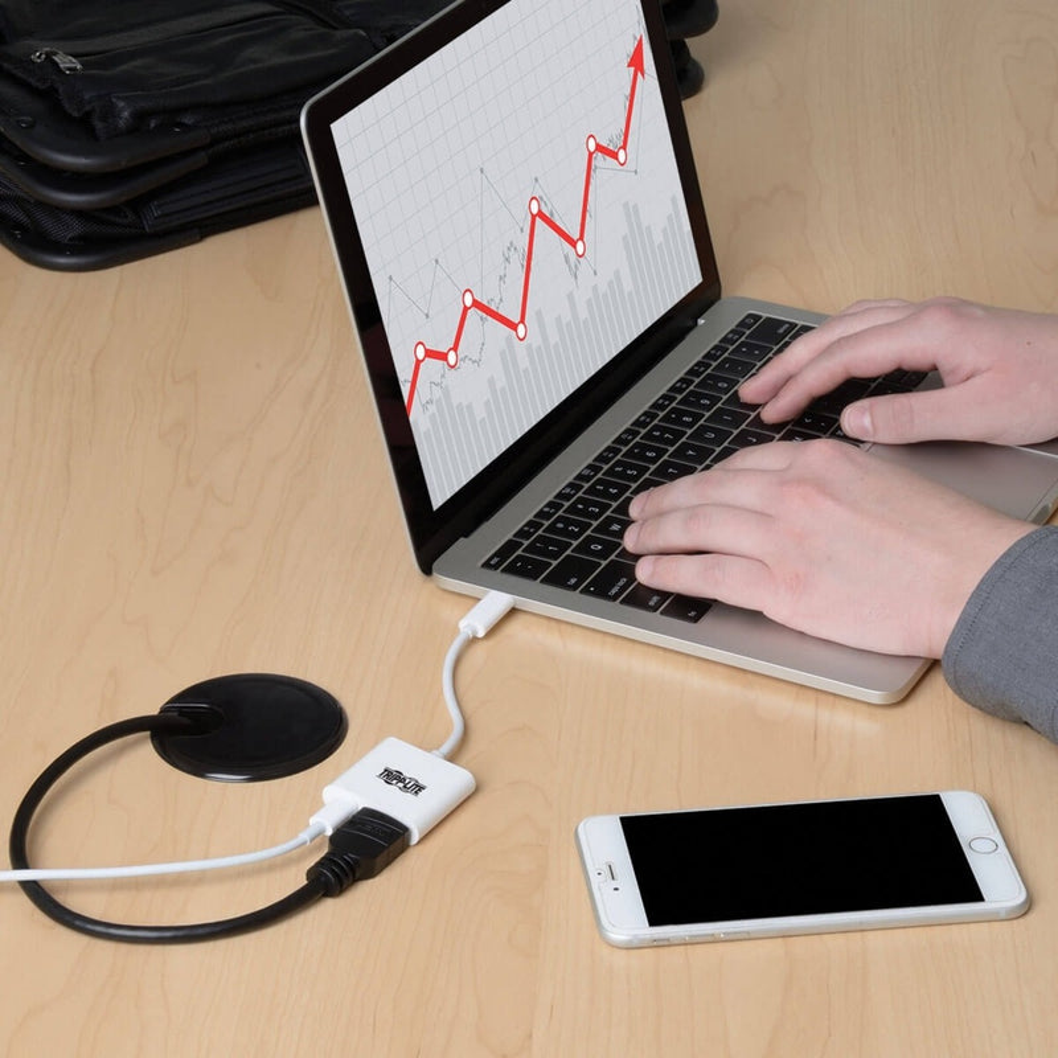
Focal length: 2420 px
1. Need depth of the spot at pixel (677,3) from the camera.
144.9 cm
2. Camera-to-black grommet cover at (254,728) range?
97.7 cm
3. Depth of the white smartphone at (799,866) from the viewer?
88.8 cm
